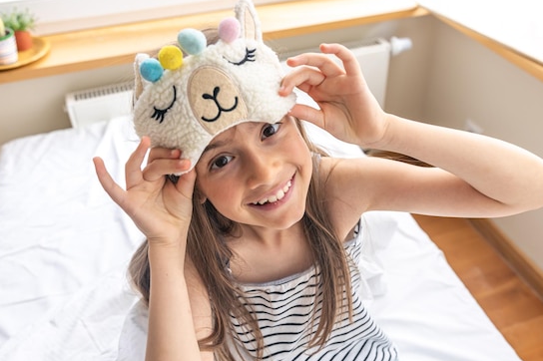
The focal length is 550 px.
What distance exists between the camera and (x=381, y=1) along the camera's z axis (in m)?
1.92

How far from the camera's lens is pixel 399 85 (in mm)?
2091

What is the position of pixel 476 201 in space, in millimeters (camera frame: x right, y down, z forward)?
(340, 36, 907)

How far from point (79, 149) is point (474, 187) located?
1126mm

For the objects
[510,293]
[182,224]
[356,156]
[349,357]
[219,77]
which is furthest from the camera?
[510,293]

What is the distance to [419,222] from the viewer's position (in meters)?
1.95

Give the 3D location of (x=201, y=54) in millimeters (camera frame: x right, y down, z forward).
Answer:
(-90, -162, 705)

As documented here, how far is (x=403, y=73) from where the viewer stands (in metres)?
2.07

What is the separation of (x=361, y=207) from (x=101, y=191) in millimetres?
795

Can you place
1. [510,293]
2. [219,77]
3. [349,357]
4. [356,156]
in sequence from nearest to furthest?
[219,77], [349,357], [356,156], [510,293]

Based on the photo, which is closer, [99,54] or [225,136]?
[225,136]

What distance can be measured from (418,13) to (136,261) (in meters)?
1.37

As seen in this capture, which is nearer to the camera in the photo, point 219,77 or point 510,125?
point 219,77

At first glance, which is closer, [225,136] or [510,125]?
[225,136]

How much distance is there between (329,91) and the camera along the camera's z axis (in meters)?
0.81

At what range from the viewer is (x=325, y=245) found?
973 millimetres

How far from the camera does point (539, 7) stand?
1.41 meters

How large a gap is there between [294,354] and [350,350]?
12cm

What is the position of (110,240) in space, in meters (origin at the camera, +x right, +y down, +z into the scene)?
(-0.39, 0.15, 1.34)

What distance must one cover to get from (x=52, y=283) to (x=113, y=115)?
64 centimetres

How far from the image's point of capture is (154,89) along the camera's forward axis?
28.0 inches

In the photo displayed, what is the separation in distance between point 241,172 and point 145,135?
143 mm

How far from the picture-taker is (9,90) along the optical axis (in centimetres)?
166
